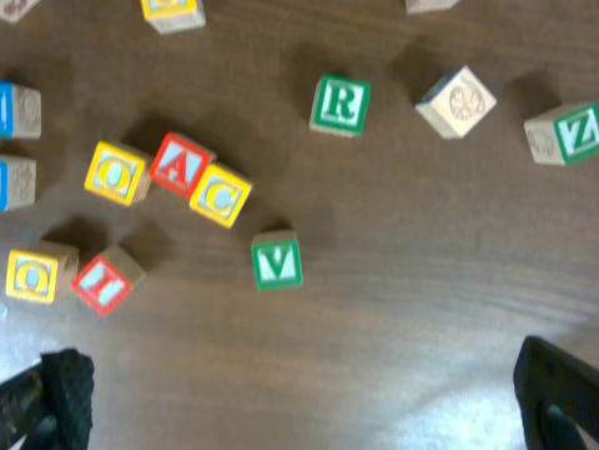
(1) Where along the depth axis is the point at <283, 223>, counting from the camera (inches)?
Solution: 11.3 in
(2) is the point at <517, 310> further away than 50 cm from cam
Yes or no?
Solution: no
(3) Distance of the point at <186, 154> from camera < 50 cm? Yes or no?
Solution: yes
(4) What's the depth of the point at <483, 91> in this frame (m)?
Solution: 0.248 m
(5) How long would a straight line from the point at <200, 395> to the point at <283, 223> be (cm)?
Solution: 14.9 cm
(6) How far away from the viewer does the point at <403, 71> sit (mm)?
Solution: 273 mm
